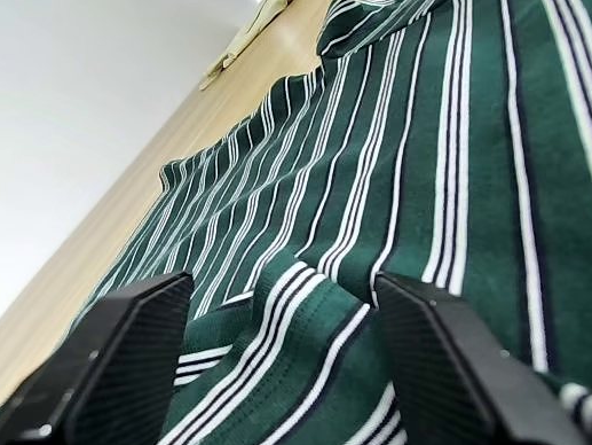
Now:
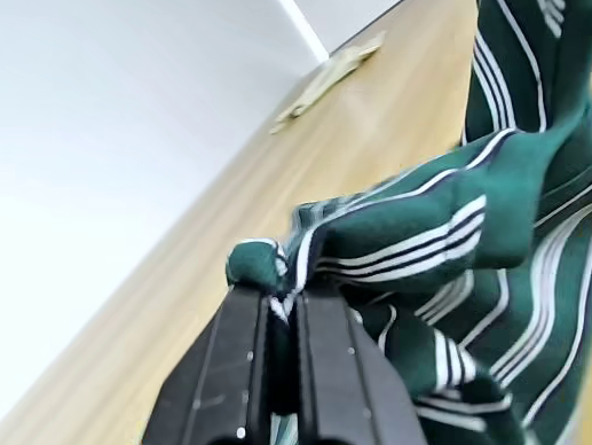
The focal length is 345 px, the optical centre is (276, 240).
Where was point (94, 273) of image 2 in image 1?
[0, 253]
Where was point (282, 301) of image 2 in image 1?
moved
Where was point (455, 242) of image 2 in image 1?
moved
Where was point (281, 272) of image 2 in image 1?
moved
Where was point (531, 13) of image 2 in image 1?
moved
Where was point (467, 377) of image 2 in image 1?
moved
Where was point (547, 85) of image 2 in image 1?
moved
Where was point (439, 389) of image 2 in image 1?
moved
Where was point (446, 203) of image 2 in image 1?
moved
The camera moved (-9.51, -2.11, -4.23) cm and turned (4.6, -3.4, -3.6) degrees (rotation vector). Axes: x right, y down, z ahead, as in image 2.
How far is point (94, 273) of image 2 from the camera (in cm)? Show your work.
In image 1: (0, 253)
Lens distortion: small
Without the rotation = (0, 253) rotated by (-4.6, 3.4, 3.6) degrees = (30, 264)
Disparity in x = 30 - 94 = -64 px
Pixels from centre = 30 - 276 = -246 px
Depth = (focal length * move right - pixels from centre * move ahead) / disparity = (345 * (-9.51) - (-246) * (-4.23)) / (-64) = (-3280.95 - 1040.58) / (-64) = -4321.53 / (-64) = 67.5 cm
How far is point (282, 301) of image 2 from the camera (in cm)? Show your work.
In image 1: it moved, so can't triangulate
Estimated depth ~ 8.0 cm
